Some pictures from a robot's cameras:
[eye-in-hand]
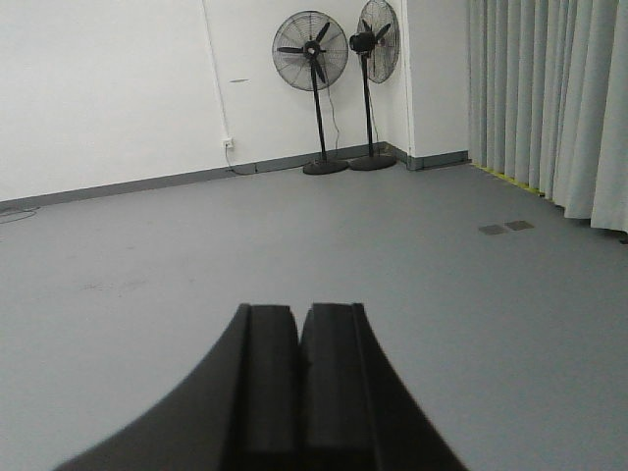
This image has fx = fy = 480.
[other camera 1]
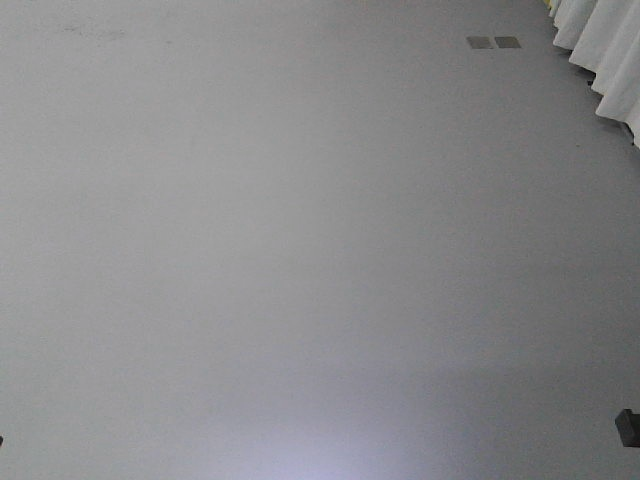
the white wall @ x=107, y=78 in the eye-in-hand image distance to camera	12.9 ft
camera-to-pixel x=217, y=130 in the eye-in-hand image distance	13.6 ft
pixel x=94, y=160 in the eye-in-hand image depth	13.5 ft
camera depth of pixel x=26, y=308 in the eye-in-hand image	7.6 ft
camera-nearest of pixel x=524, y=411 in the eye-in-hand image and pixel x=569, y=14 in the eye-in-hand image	Pixel x=524, y=411 in the eye-in-hand image
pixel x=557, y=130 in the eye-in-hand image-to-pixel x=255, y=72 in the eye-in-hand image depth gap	5.0 ft
